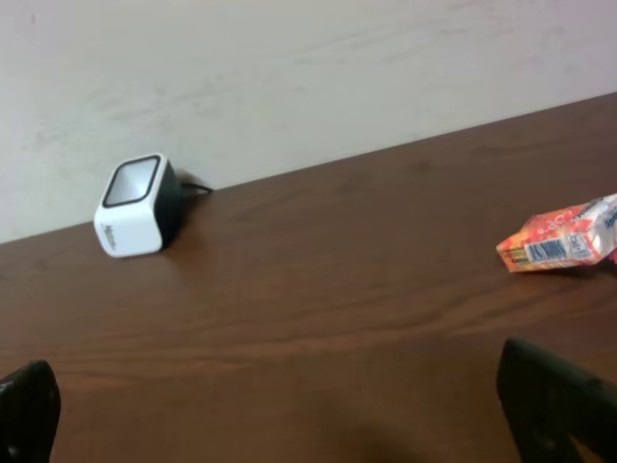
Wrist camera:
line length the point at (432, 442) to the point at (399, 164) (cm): 36.1
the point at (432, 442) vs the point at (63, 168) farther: point at (63, 168)
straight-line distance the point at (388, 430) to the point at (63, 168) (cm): 57.7
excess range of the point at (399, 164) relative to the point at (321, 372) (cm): 23.8
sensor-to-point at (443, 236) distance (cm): 41.4
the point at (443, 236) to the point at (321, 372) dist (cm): 18.2
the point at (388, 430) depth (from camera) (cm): 26.5
